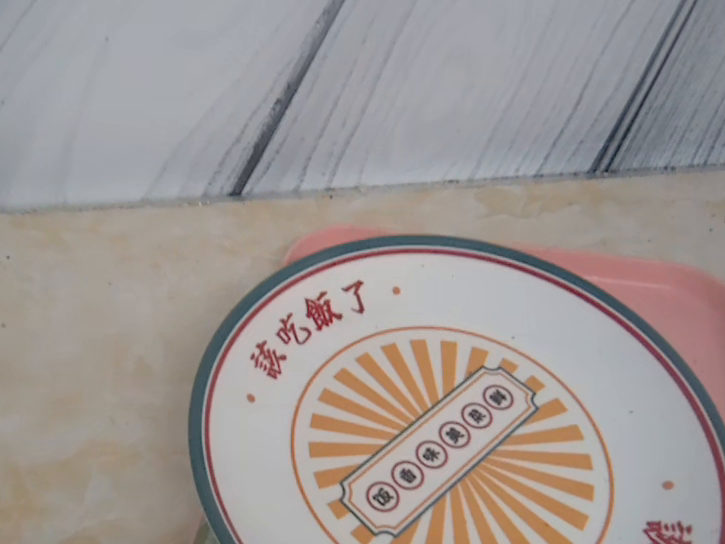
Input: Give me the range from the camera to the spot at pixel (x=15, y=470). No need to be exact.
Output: That's 25 cm.
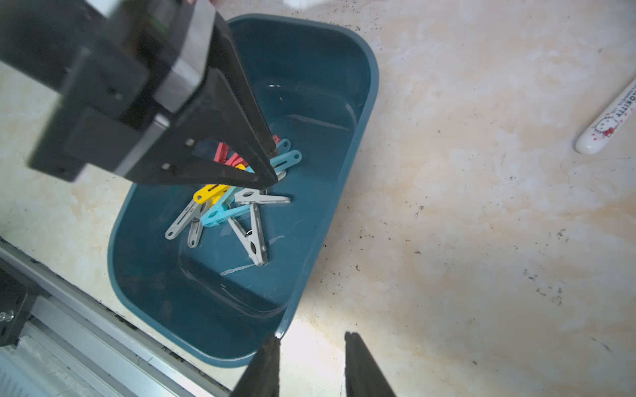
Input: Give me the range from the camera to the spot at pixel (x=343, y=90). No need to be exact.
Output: That's 22 cm.
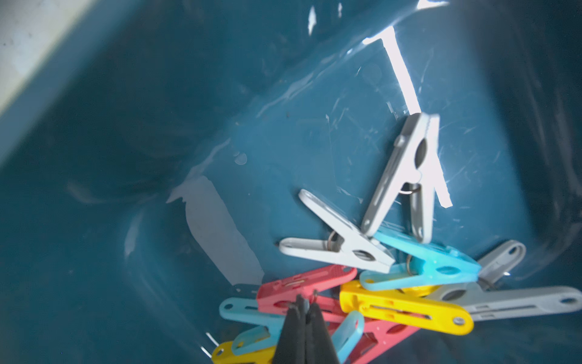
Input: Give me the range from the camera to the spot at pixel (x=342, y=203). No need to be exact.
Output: That's 11 cm.
